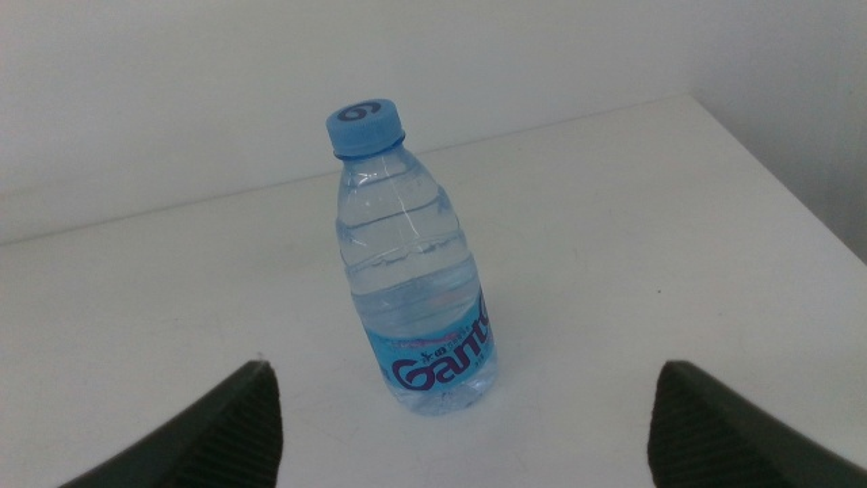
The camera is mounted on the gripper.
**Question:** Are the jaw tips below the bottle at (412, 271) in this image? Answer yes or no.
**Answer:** yes

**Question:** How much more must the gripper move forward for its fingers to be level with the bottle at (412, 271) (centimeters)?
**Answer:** 16.1 cm

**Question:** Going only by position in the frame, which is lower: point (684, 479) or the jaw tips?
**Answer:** point (684, 479)

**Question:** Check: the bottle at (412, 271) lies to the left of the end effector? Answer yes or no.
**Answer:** yes

